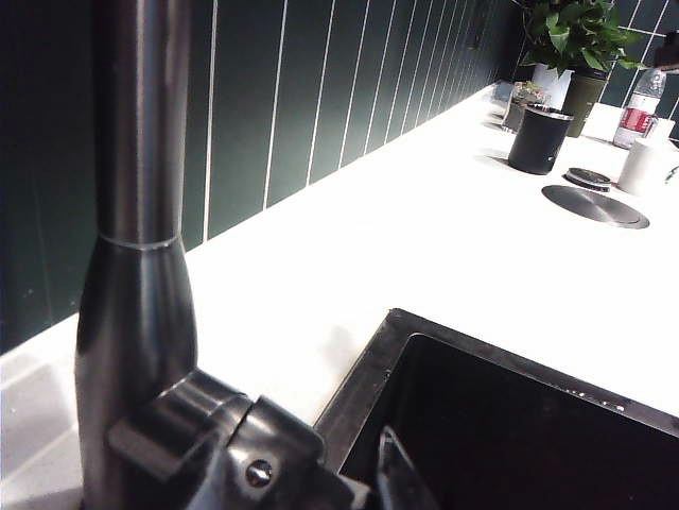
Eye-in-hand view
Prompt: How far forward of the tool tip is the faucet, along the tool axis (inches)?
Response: 2.5 inches.

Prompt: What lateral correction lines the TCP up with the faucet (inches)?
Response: 2.0 inches to the left.

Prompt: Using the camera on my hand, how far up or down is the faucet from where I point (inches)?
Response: 0.9 inches up.

